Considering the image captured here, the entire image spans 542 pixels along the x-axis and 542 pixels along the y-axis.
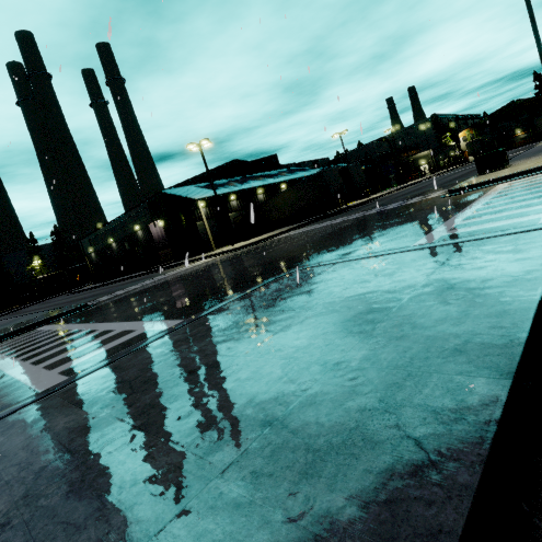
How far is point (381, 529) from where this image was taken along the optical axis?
1442 millimetres

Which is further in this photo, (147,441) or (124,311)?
(124,311)

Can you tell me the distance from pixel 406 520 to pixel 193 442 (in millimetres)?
1515

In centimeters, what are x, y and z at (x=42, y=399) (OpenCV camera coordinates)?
(-291, 161, 473)

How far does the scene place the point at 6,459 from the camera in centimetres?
330

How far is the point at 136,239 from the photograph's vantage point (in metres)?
45.7

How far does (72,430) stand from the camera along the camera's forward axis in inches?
134

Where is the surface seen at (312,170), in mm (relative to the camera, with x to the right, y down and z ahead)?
(6160, -14979, 50461)

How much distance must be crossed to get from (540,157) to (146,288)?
23244 mm

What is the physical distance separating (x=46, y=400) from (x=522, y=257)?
19.5 ft

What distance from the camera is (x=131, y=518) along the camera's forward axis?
2.01 metres

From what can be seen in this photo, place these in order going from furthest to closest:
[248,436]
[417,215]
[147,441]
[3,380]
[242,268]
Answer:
[242,268], [417,215], [3,380], [147,441], [248,436]

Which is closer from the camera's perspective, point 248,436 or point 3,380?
point 248,436

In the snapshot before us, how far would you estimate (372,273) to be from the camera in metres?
5.42

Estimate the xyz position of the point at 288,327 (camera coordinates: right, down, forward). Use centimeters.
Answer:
(21, 66, 420)

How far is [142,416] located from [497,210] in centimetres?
913

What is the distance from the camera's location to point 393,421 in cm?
201

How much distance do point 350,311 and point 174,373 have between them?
6.79ft

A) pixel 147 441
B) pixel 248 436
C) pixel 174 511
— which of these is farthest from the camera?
pixel 147 441

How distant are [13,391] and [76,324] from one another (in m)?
7.79

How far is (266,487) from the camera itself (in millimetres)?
1871

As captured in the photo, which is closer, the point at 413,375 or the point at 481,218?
the point at 413,375

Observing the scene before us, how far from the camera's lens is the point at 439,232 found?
8251mm
